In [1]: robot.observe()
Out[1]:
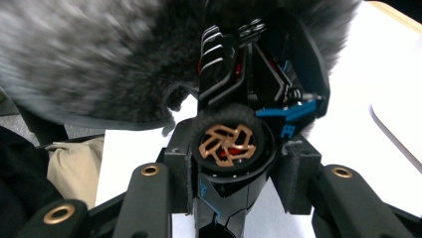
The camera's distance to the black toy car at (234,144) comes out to 7.3 cm.
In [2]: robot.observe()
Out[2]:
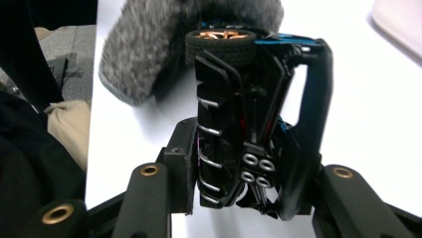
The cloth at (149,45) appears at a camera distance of 13.2 cm.
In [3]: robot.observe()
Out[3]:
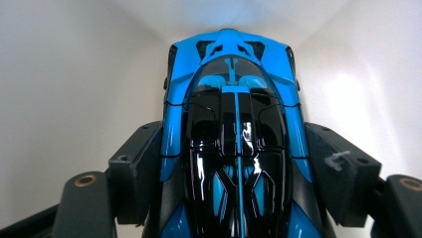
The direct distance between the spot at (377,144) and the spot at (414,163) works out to 2.3 cm.
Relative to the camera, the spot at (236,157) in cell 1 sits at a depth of 7.4 cm.
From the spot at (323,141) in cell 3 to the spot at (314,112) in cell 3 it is 10.6 cm.
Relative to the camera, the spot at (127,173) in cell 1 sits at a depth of 19.4 cm.
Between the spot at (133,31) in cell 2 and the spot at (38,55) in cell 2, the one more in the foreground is the spot at (133,31) in cell 2.
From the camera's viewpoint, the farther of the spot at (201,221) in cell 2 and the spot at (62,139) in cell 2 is the spot at (62,139) in cell 2.
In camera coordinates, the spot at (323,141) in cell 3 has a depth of 7.7 cm.
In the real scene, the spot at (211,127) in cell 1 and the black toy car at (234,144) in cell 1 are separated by 1.0 cm, point to point.
